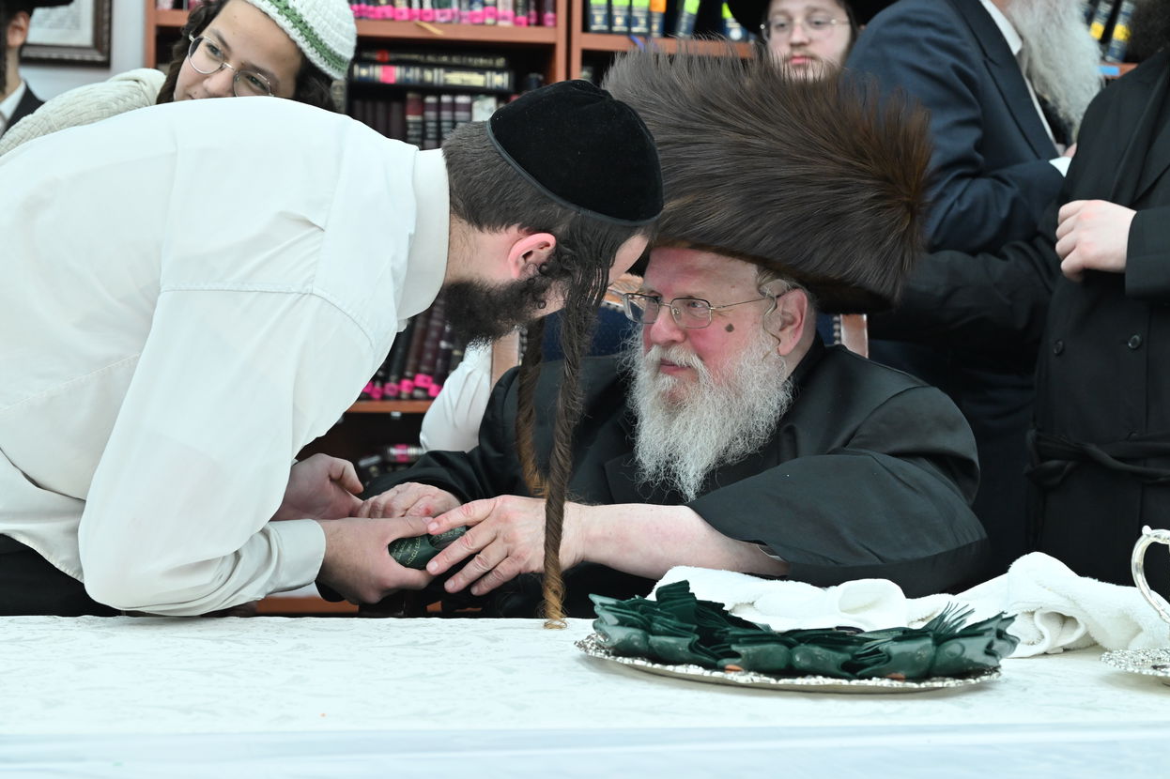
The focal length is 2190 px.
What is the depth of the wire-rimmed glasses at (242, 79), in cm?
270.0
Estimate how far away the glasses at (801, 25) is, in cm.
378.0
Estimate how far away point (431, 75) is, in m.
4.06
